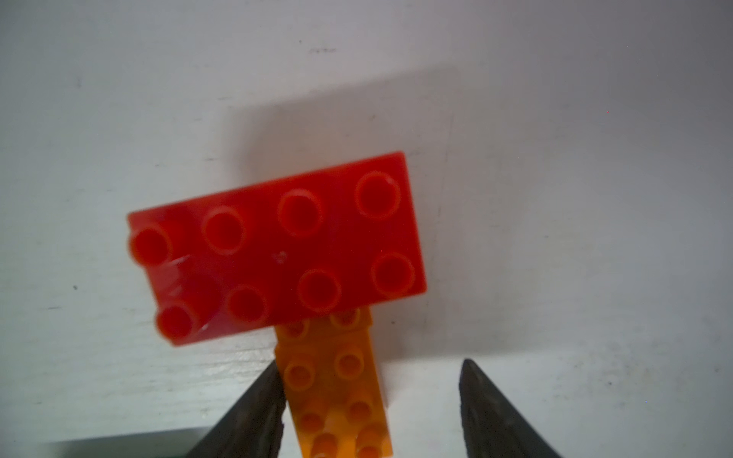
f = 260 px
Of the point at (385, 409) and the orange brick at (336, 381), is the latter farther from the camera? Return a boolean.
False

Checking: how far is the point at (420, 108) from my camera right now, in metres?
0.093 m.

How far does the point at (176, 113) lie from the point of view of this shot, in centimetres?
8.8 cm.

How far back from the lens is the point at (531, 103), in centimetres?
9.4 cm.

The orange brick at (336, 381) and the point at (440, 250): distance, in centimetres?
5.8 cm.

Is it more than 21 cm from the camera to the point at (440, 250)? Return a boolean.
False

